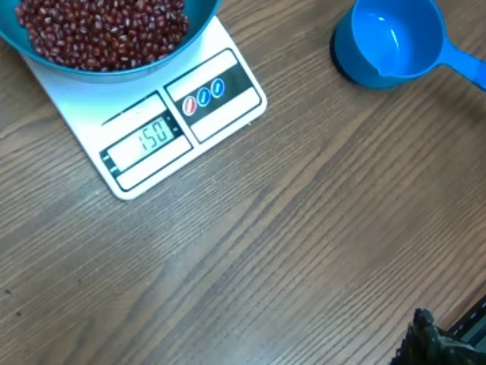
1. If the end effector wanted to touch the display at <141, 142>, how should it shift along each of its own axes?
Left 47 millimeters, then down 51 millimeters, then forward 262 millimeters
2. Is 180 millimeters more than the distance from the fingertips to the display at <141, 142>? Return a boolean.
False
